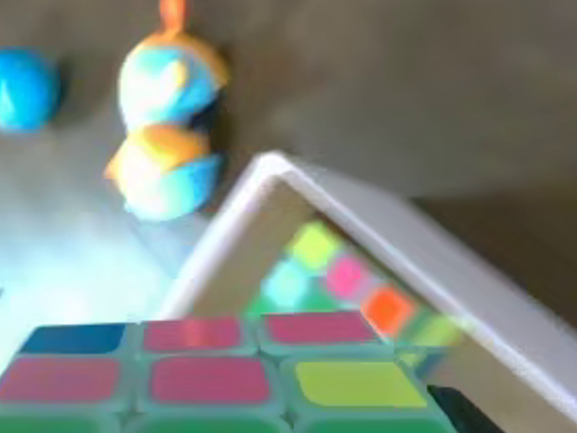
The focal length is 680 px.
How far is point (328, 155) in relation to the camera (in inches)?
13.54

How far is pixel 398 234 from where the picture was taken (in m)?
0.235

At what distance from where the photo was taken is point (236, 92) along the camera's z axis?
0.383 meters

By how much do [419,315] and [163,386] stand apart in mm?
174

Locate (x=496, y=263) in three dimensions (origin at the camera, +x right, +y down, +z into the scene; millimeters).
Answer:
(83, 19, 292)

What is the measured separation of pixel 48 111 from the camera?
0.459 meters

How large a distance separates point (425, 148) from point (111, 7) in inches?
10.37

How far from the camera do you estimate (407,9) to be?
1.083 ft

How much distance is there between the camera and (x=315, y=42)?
358 millimetres

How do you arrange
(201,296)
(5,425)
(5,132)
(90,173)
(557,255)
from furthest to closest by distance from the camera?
(5,132) → (90,173) → (557,255) → (201,296) → (5,425)

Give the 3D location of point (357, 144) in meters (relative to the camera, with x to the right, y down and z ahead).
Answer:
(0.032, -0.035, 0.335)

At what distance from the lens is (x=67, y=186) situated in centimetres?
45.8

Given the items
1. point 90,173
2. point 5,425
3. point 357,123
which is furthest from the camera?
point 90,173

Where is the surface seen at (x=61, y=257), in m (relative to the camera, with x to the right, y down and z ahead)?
(-0.157, 0.028, 0.451)

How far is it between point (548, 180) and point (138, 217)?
23.5 centimetres

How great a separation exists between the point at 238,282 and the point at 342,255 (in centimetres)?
4.2

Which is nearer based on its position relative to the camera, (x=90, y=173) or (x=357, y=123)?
(x=357, y=123)

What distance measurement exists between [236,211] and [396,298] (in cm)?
6.5

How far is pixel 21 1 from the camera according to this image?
0.530 metres

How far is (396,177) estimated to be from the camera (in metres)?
0.322

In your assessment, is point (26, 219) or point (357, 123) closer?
point (357, 123)

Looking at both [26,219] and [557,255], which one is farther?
[26,219]

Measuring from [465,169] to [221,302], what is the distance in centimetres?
12.1
